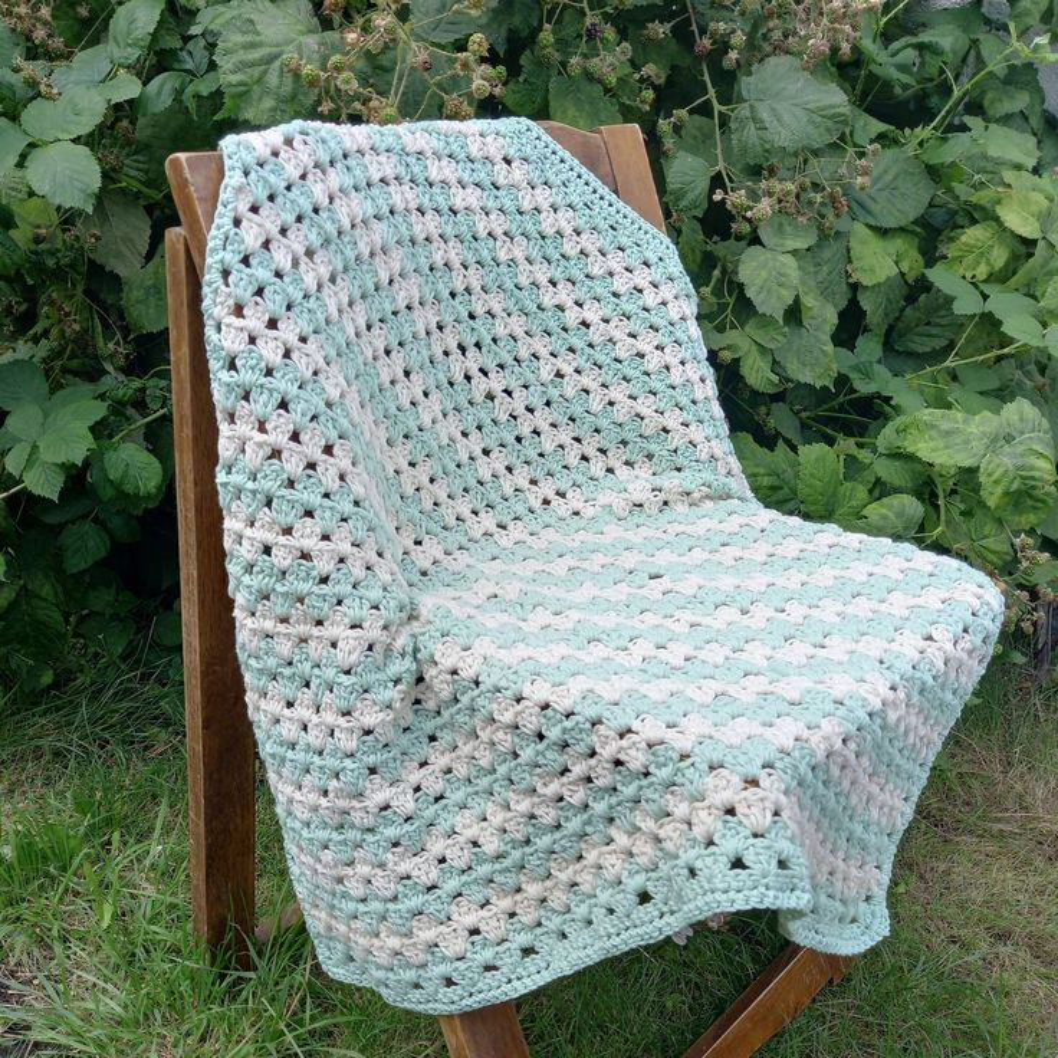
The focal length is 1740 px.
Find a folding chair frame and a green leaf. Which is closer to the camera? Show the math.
Folding chair frame: at (223, 669), depth ~ 141.3 cm
Green leaf: at (785, 111), depth ~ 175.2 cm
Depths: 141.3 < 175.2
Answer: folding chair frame
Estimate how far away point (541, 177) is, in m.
1.576
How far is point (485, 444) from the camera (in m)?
1.522
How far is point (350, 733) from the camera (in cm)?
126.4
